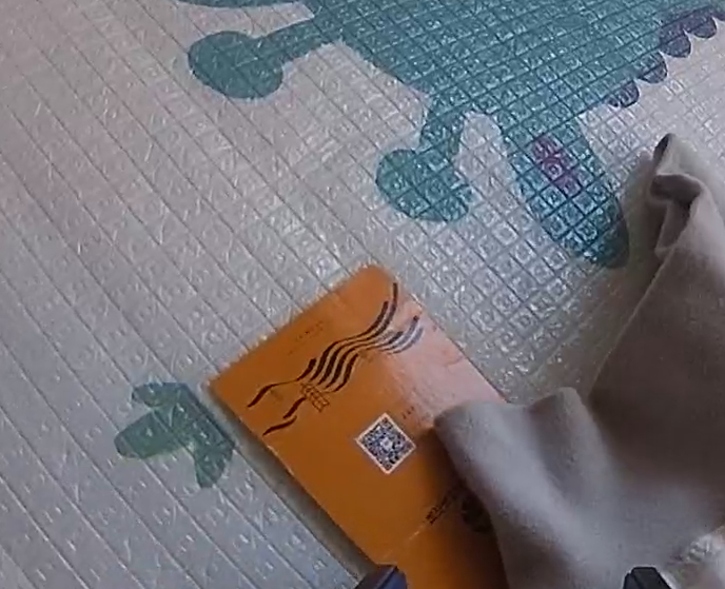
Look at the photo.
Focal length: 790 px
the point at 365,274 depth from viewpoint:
20.1 centimetres.
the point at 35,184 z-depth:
18.3 centimetres.
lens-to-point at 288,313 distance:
18.9 centimetres.
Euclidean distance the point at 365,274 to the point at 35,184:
8.8 centimetres.
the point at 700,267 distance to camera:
18.6 centimetres.
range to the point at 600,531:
16.2 centimetres.
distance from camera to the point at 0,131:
18.7 centimetres.
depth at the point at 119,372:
16.8 centimetres.
